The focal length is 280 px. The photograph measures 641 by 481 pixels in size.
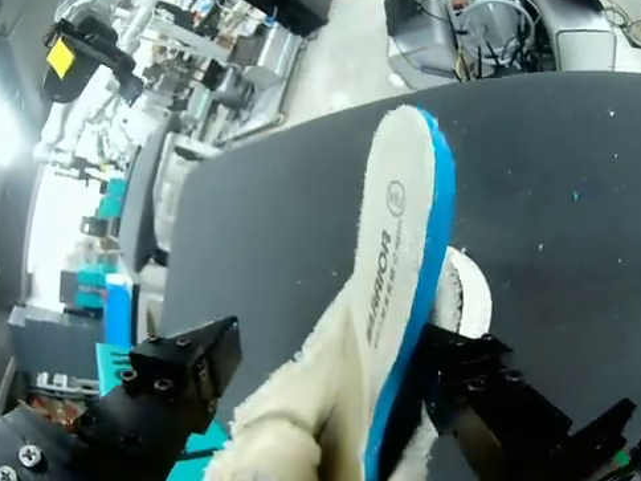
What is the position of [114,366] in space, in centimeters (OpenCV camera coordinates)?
(-36.1, 22.9, 35.8)

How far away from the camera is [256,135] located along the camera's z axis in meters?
1.85

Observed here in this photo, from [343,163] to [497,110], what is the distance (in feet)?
0.44

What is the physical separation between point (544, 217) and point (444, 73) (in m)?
0.88

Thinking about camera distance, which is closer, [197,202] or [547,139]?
[547,139]

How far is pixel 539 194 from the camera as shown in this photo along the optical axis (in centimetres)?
12.3

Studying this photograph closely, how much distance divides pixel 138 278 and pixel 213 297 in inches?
38.12

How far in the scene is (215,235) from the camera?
39.0cm

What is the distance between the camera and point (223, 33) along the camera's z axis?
5.265 ft

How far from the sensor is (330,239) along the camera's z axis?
23.1 centimetres

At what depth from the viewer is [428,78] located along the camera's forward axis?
803mm

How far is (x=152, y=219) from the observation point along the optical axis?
3.280ft

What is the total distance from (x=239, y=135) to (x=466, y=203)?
2.06 m

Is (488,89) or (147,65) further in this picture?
(147,65)

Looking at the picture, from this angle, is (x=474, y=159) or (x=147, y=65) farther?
(x=147, y=65)

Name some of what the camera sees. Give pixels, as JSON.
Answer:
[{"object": "insole", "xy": [399, 282]}]

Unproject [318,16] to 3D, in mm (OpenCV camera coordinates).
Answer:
(-12, -1592, 1531)

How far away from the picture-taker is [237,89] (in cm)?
192.8
